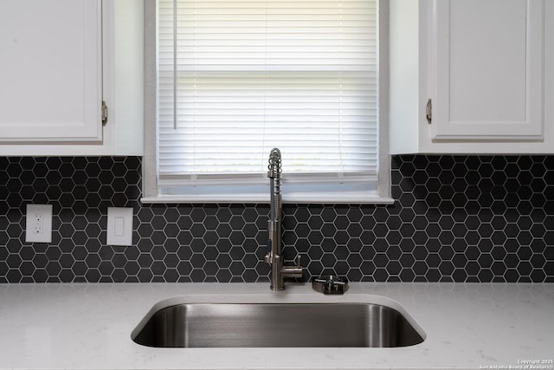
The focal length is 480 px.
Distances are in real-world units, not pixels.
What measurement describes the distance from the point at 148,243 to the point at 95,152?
453 mm

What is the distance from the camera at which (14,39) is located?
4.55 ft

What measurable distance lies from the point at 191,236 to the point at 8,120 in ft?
2.28

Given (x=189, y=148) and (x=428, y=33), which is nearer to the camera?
(x=428, y=33)

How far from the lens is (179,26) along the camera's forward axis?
176cm

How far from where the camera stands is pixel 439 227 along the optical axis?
174 cm

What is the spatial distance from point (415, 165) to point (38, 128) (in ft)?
4.10

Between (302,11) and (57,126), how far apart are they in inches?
37.3

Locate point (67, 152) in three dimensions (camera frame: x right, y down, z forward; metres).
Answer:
(-0.62, -0.09, 1.41)

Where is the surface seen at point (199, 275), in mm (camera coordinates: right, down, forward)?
(-281, 327, 1734)

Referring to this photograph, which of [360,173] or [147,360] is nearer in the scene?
[147,360]

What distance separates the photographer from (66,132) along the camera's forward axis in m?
1.39

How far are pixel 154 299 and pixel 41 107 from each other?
0.67 metres

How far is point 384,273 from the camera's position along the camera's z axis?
5.69 ft

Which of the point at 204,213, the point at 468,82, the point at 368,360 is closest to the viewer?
the point at 368,360

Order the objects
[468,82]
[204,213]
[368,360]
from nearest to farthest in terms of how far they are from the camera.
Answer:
[368,360], [468,82], [204,213]

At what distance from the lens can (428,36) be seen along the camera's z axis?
139 centimetres

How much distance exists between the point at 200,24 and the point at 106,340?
45.1 inches

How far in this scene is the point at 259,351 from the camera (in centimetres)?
109

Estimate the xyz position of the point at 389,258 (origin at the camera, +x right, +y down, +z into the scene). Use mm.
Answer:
(408, 268, 1737)

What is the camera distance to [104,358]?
1.05m

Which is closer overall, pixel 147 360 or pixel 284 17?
pixel 147 360

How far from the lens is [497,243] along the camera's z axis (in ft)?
5.71
